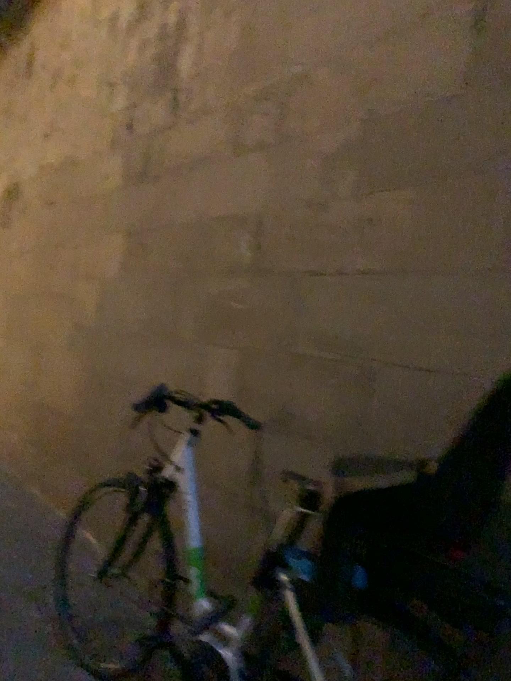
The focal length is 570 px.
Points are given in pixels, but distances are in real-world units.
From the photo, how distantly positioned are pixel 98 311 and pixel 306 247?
1684mm

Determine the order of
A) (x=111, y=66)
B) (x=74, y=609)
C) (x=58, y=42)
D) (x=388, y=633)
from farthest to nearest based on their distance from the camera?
1. (x=58, y=42)
2. (x=111, y=66)
3. (x=74, y=609)
4. (x=388, y=633)

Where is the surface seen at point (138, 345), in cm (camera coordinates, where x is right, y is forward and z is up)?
(-60, 296, -7)

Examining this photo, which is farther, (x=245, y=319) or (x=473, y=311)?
(x=245, y=319)

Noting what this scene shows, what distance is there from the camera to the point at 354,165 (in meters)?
1.97

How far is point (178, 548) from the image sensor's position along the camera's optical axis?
7.99ft

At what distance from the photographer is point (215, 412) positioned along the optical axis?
2207mm

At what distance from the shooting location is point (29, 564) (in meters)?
2.83

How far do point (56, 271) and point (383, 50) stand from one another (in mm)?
2759

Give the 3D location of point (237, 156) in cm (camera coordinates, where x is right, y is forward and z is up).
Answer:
(-8, 249, 77)

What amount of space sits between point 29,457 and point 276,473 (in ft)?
8.25

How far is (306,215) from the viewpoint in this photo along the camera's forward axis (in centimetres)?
212

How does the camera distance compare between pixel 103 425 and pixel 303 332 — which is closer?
pixel 303 332

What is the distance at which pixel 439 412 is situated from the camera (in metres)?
1.61

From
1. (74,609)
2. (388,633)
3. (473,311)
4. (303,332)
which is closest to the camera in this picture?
(473,311)

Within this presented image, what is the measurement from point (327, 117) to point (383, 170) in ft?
1.24

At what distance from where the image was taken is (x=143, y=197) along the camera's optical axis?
10.1 ft

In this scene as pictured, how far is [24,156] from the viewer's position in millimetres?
4738

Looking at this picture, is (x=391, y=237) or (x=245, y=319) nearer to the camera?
(x=391, y=237)

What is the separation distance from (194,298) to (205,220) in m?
0.36

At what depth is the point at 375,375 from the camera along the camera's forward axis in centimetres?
180

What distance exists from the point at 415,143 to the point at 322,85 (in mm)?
550

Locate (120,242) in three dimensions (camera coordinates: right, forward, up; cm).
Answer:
(-77, 324, 52)
